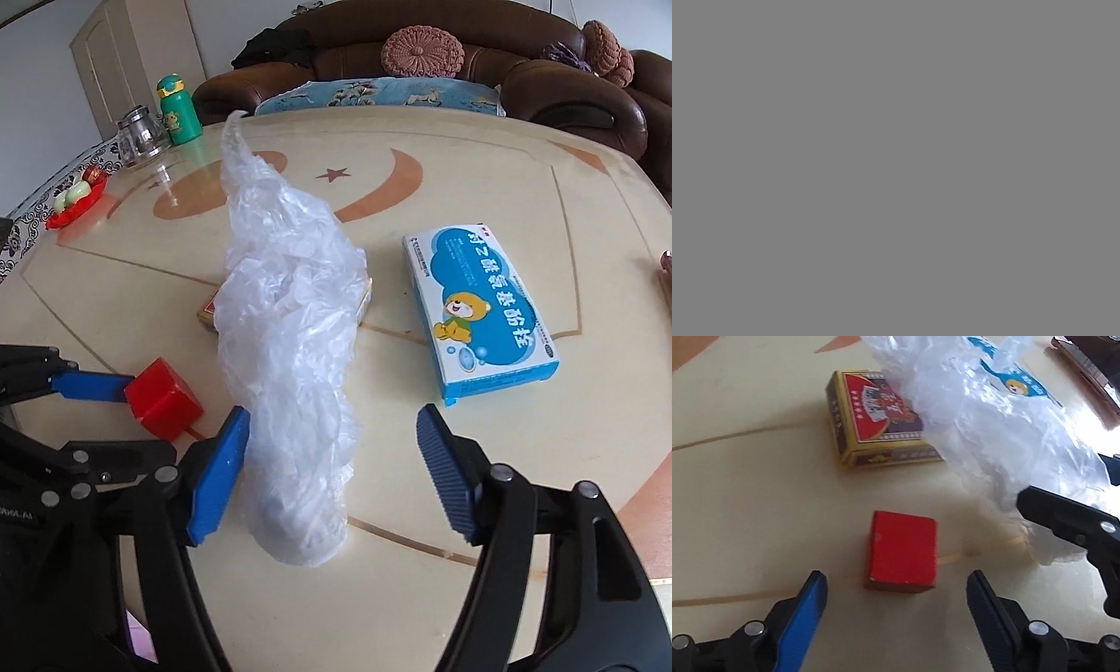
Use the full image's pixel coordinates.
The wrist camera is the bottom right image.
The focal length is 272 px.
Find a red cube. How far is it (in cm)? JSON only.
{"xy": [902, 557], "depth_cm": 10.8}
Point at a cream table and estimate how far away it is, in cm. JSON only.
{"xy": [679, 496], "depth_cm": 12.3}
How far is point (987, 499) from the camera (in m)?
0.134
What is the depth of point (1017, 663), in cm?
6.3
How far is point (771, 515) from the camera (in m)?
0.133
